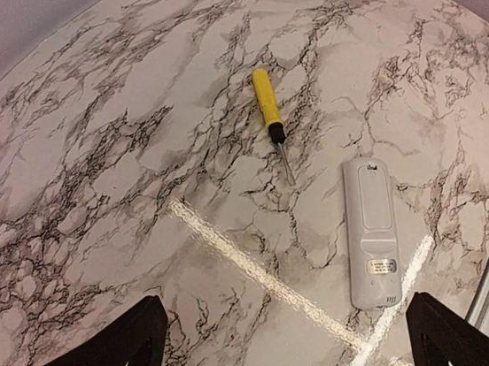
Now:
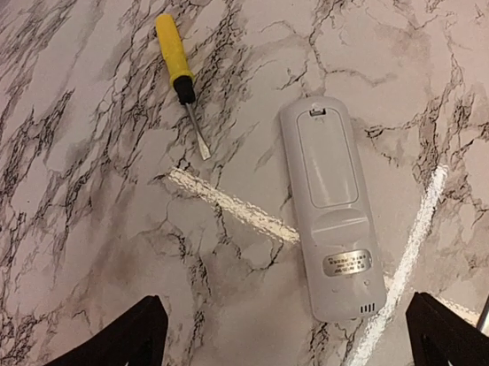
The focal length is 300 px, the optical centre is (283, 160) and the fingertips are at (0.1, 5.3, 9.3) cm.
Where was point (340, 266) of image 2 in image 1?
[377, 267]
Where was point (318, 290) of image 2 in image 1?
[361, 282]
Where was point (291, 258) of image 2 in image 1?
[341, 262]
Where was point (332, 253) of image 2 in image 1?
[373, 258]
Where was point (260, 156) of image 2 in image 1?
[326, 190]
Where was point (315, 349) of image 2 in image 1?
[350, 330]
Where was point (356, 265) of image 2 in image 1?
[387, 268]
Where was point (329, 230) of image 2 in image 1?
[372, 243]
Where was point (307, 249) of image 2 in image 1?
[355, 255]
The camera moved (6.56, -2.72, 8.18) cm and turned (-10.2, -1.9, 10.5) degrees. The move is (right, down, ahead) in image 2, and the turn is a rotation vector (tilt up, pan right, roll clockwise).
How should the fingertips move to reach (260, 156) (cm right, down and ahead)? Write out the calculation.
In image 1: (326, 190)
Lens distortion: small
Without the rotation = (326, 190) rotated by (10.2, 1.9, -10.5) degrees = (336, 127)
Parallax in x = 336 - 260 = 76 px
Pixels from centre = 336 - 283 = 53 px
Depth = (focal length * move right - pixels from centre * move ahead) / parallax = (300 * 6.56 - 53 * 8.18) / 76 = (1968 - 433.54) / 76 = 1534.46 / 76 = 20.2 cm
Right of the camera = (x - centre x) * depth / focal length = (260 - 283) * 20.2 / 300 = -1.5 cm
Down from the camera = (y - centre y) * depth / focal length = (156 - 160) * 20.2 / 300 = -0.3 cm
Offset = (right, down, depth) - fingertips = (-1.5, -0.3, 20.2) - (0.1, 5.3, 9.3) = (-1.6, -5.6, 10.9) cm
Between the fingers? no
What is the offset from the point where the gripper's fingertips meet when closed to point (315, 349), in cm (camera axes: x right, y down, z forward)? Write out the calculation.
In image 1: (350, 330)
Lens distortion: large, but it mostly cancels out here
Without the rotation = (350, 330) rotated by (10.2, 1.9, -10.5) degrees = (378, 252)
Parallax in y = 252 - 349 = -97 px
Pixels from centre = 252 - 160 = 92 px
Depth = (focal length * move down - pixels from centre * move ahead) / parallax = (300 * (-2.72) - 92 * 8.18) / (-97) = (-816 - 752.56) / (-97) = -1568.56 / (-97) = 16.2 cm
Right of the camera ≈ 2.0 cm
Down from the camera ≈ 11.9 cm
Offset = (right, down, depth) - fingertips = (2.0, 11.9, 16.2) - (0.1, 5.3, 9.3) = (1.9, 6.6, 6.9) cm
Between the fingers? no
